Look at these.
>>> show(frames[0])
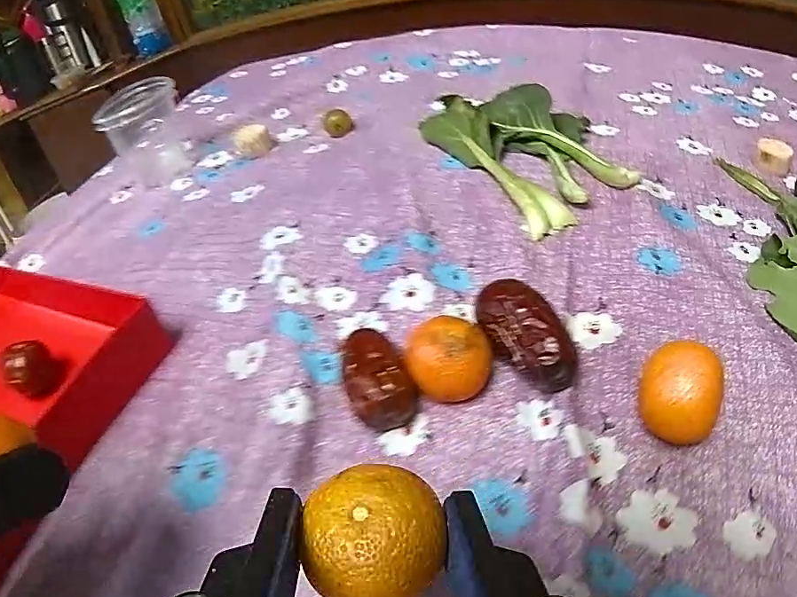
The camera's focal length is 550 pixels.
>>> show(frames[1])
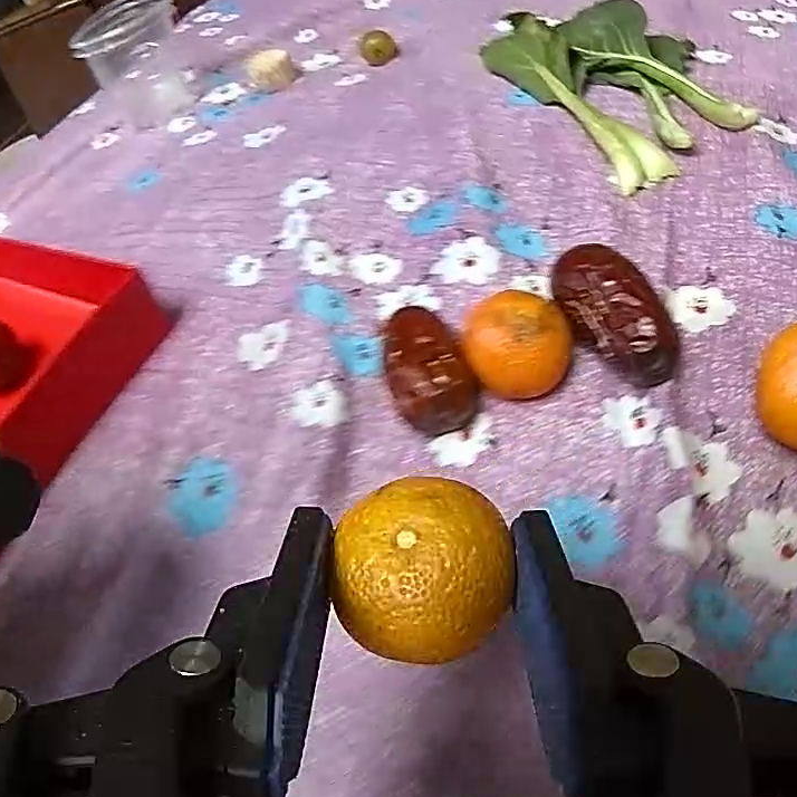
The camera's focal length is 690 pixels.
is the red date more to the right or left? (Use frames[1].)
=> Right
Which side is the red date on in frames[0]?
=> Right
